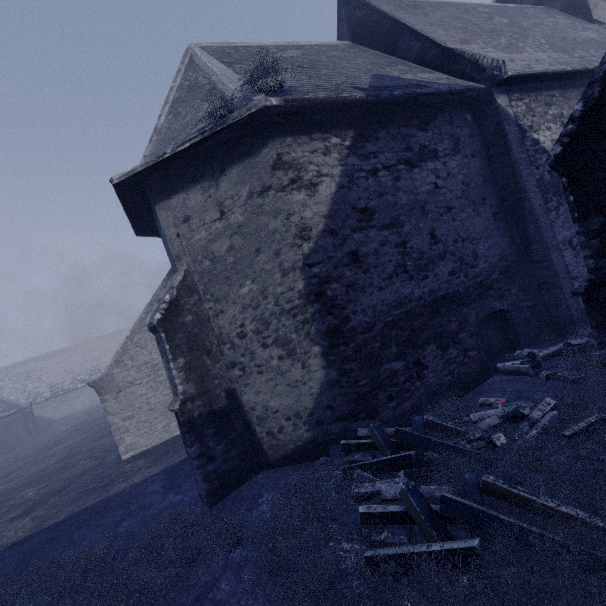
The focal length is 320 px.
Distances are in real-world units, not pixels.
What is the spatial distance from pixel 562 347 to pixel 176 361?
872 centimetres

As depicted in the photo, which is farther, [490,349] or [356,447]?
[490,349]

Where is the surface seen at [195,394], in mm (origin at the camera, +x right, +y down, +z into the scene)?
(-2336, 1998, 6993)

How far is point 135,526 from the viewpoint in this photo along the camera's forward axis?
7.10 meters

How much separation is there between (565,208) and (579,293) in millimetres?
5735

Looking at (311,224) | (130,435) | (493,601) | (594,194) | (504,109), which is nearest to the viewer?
(493,601)

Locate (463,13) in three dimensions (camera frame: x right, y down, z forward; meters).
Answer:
(6.34, -11.40, 12.47)

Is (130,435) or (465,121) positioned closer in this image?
(465,121)

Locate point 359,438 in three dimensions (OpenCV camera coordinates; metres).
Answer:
(1.14, 2.71, 6.36)

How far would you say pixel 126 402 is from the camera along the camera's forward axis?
12770 mm

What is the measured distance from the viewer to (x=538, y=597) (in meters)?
2.70

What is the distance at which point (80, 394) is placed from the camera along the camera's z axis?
42422 mm

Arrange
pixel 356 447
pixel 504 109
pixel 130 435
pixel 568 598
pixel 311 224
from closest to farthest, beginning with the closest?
1. pixel 568 598
2. pixel 356 447
3. pixel 311 224
4. pixel 504 109
5. pixel 130 435

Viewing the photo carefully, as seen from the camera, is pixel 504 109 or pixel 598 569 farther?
pixel 504 109

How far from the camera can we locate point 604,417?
4492mm

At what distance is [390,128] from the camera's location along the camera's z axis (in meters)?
7.57

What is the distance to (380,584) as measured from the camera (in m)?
3.44

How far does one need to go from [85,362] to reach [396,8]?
170 feet

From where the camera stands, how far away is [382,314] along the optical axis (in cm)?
685

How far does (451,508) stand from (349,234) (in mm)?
5029

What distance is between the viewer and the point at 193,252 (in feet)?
24.2

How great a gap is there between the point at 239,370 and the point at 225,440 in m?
1.55

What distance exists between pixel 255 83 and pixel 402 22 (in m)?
6.88
